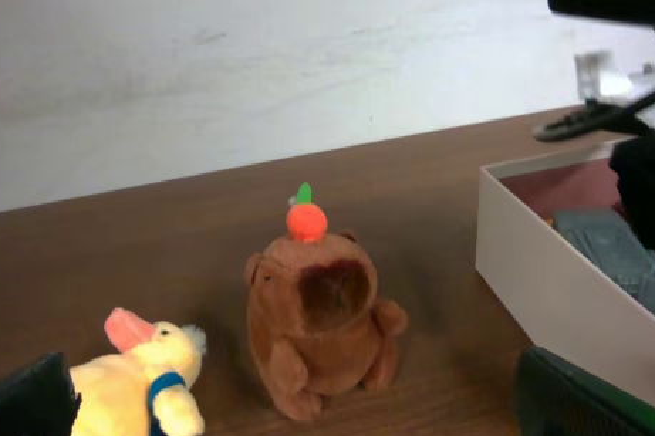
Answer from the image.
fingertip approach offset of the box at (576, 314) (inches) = 5.2
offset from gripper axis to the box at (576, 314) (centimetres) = right by 15.5, then down by 9.1
